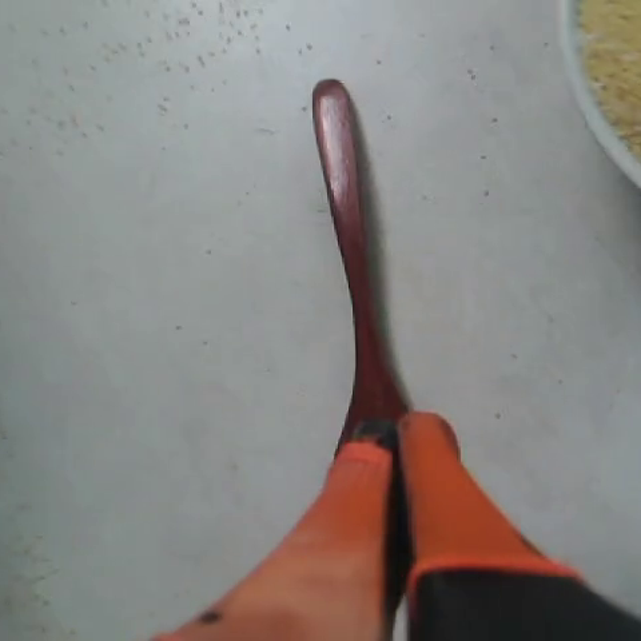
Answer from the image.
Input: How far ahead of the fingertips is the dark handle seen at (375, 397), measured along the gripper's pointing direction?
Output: I'd say 106mm.
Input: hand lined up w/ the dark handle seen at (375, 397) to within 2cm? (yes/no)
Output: no
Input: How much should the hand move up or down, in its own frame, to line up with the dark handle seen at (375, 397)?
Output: Move 43mm down.
